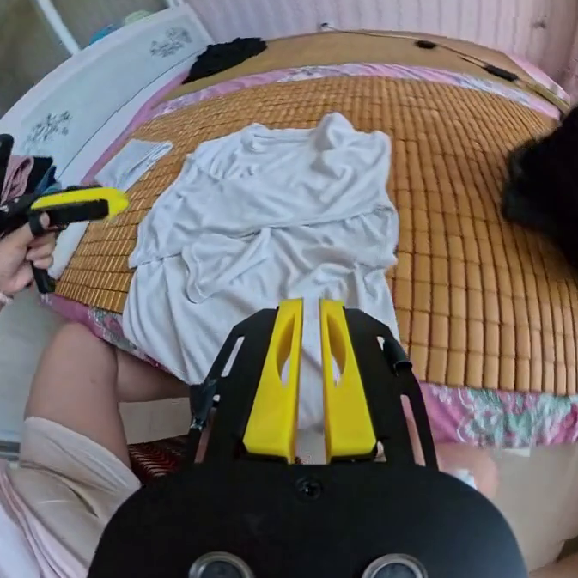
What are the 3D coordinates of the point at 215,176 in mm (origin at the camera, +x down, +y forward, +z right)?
(-224, 446, -148)

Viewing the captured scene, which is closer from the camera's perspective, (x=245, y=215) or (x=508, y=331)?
(x=508, y=331)

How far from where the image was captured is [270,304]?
299 mm

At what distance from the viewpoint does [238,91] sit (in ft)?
2.205

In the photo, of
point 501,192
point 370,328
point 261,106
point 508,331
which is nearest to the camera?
point 370,328

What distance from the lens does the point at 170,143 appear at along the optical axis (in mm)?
579

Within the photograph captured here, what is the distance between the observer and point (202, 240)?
0.374 m

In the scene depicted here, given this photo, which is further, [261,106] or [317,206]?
[261,106]

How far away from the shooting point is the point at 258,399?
69mm

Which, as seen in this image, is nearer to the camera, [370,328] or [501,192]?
[370,328]

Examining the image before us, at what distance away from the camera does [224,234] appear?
0.369 m

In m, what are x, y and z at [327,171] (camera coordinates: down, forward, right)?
(-0.198, 0.377, 0.062)

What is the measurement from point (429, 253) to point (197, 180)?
442mm

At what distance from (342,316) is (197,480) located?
8.0 centimetres

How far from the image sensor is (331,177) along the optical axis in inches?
14.60

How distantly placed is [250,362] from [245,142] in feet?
1.742

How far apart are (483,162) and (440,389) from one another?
1.350 ft

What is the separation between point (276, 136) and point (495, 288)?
0.493 meters

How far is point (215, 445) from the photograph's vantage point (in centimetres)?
5.7

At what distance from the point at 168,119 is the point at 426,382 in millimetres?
1085

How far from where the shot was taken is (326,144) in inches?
16.01

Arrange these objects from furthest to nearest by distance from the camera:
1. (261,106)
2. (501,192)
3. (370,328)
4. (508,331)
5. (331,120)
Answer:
(261,106), (331,120), (501,192), (508,331), (370,328)

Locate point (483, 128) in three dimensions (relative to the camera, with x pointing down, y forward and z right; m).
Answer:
(-0.370, 0.355, 0.419)
